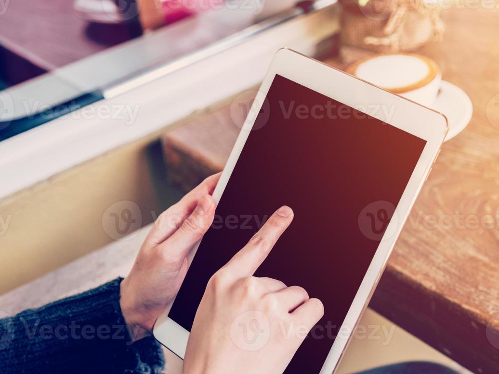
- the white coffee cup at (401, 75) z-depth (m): 0.86
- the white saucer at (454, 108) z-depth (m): 0.90
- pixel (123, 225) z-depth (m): 1.04
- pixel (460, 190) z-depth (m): 0.85
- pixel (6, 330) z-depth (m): 0.78
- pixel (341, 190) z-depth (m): 0.73
